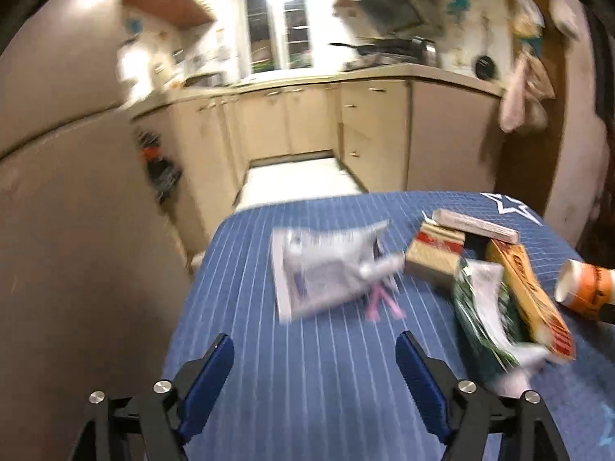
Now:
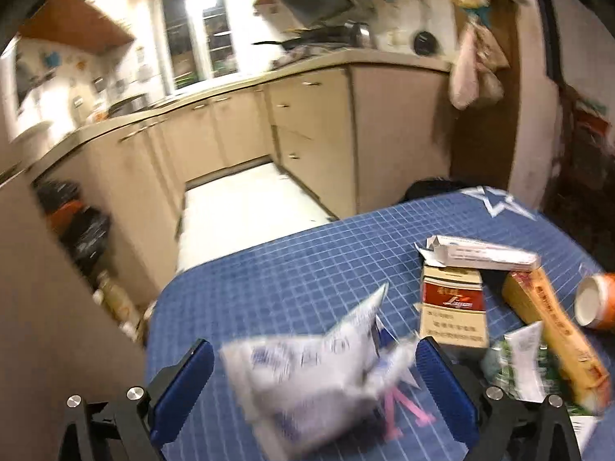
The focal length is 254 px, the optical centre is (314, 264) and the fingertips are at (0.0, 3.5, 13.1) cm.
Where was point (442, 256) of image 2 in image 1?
[437, 217]
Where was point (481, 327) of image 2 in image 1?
[454, 261]
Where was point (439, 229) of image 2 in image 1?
[447, 209]
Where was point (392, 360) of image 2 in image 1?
[382, 261]
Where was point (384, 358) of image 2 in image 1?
[377, 259]
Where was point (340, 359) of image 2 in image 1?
[345, 245]
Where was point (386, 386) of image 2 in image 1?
[374, 275]
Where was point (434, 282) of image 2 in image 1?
[427, 232]
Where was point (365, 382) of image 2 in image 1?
[360, 264]
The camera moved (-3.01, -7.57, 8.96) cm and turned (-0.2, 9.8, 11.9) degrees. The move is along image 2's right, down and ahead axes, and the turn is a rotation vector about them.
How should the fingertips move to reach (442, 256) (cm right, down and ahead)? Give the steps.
Match in image 1: (437, 217)
Lens distortion: large, but it mostly cancels out here
Corrected for the turn = (437, 217) rotated by (0.2, -9.8, -11.9) degrees = (376, 200)
Disparity in x = 376 - 442 = -66 px
Pixels from centre = 376 - 314 = 62 px
Depth = (focal length * move right - pixels from centre * move ahead) / disparity = (254 * (-3.01) - 62 * 8.96) / (-66) = (-764.54 - 555.52) / (-66) = -1320.06 / (-66) = 20.0 cm
Right of the camera: about 11.1 cm
Down from the camera: about -0.8 cm
Offset = (right, down, depth) - fingertips = (11.1, -0.8, 20.0) - (0.0, 3.5, 13.1) = (11.1, -4.3, 6.9) cm
Would closing now pinch that exact spot? no
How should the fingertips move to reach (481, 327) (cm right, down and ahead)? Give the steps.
Match in image 1: (454, 261)
Lens distortion: too large to triangulate
Depth: about 15.9 cm
Right of the camera: about 12.8 cm
Down from the camera: about 4.8 cm
Offset = (right, down, depth) - fingertips = (12.8, 4.8, 15.9) - (0.0, 3.5, 13.1) = (12.8, 1.3, 2.8) cm
Would closing now pinch that exact spot? no
